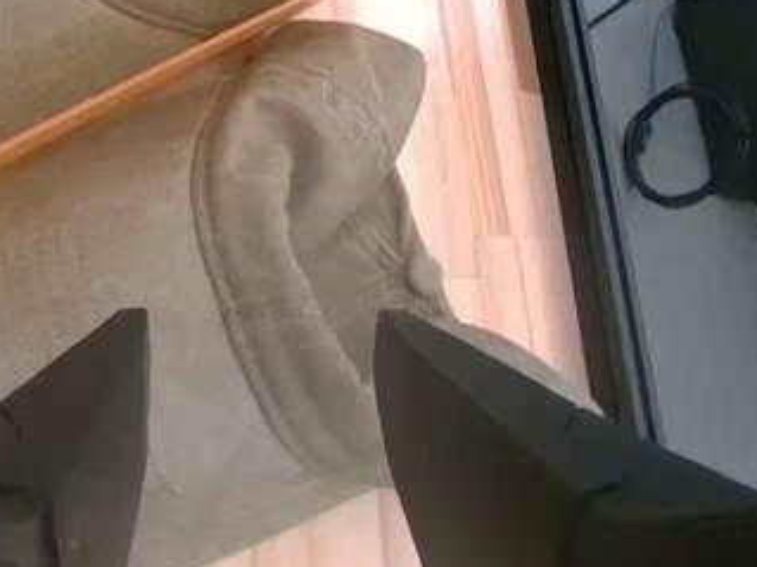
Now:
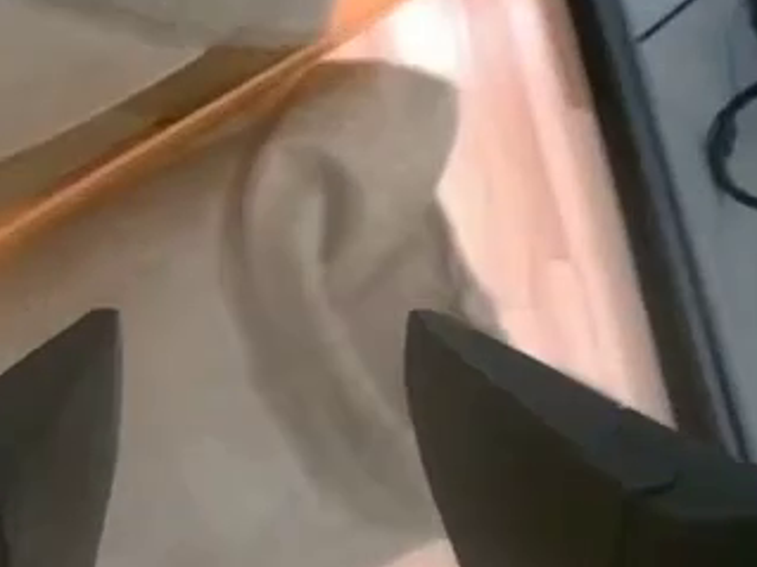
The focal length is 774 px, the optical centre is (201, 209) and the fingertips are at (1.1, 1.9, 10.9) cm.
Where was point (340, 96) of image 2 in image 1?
[313, 53]
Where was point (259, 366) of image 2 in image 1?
[224, 313]
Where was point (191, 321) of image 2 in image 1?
[159, 267]
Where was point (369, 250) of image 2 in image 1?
[332, 208]
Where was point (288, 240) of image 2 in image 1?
[257, 195]
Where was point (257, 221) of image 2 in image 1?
[228, 174]
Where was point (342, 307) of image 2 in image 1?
[305, 261]
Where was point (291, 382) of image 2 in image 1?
[253, 331]
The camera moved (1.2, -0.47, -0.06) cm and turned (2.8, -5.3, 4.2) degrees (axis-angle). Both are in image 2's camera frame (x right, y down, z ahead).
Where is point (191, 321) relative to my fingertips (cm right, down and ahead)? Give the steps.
Same point in image 1: (159, 267)
Lens distortion: small
Without the rotation = (159, 267) rotated by (-2.8, 5.3, -4.2) degrees = (236, 305)
Parallax in x = 236 - 191 = 45 px
Pixels from centre = 236 - 201 = 35 px
Depth = (focal length * move right - pixels from centre * move ahead) / parallax = (774 * 1.2 - 35 * (-0.06)) / 45 = (928.8 - (-2.1)) / 45 = 930.9 / 45 = 20.7 cm
Right of the camera = (x - centre x) * depth / focal length = (191 - 201) * 20.7 / 774 = -0.3 cm
Down from the camera = (y - centre y) * depth / focal length = (321 - 209) * 20.7 / 774 = 3.0 cm
From the fingertips = (right, down, depth) - fingertips = (-0.3, 3.0, 20.7) - (1.1, 1.9, 10.9) = (-1.4, 1.1, 9.8) cm
If I closed now, would that point be between the fingertips? no
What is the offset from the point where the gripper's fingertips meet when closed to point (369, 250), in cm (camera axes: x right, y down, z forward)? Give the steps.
Same point in image 1: (332, 208)
Lens distortion: small
Without the rotation = (332, 208) rotated by (-2.8, 5.3, -4.2) degrees = (408, 234)
Parallax in x = 408 - 369 = 39 px
Pixels from centre = 408 - 201 = 207 px
Depth = (focal length * move right - pixels from centre * move ahead) / parallax = (774 * 1.2 - 207 * (-0.06)) / 39 = (928.8 - (-12.42)) / 39 = 941.22 / 39 = 24.1 cm
Right of the camera = (x - centre x) * depth / focal length = (369 - 201) * 24.1 / 774 = 5.2 cm
Down from the camera = (y - centre y) * depth / focal length = (250 - 209) * 24.1 / 774 = 1.3 cm
From the fingertips = (right, down, depth) - fingertips = (5.2, 1.3, 24.1) - (1.1, 1.9, 10.9) = (4.1, -0.6, 13.2) cm
If I closed now, would that point be between the fingertips? no
